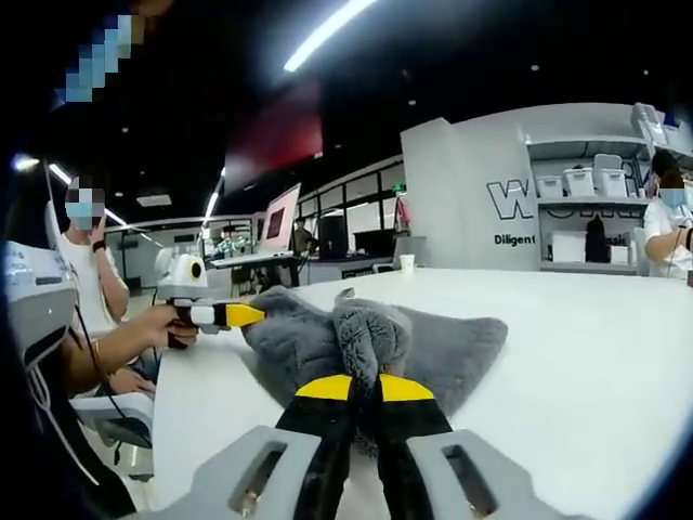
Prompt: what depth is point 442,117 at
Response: 239.2 cm

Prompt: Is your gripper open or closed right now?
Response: My gripper is closed, pinching some of the fabric between its jaws.

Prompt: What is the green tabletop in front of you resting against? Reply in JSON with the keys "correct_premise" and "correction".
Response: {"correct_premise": false, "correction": "The tabletop is white, not green."}

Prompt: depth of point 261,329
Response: 22.8 cm

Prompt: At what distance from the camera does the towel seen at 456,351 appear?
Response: 21.0 cm

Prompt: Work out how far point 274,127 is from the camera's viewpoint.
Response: 71.1 cm

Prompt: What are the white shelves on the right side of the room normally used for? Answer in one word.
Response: Storage

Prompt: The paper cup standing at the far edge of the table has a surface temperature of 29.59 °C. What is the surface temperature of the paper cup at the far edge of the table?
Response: The paper cup's surface temperature is 29.59 °C.

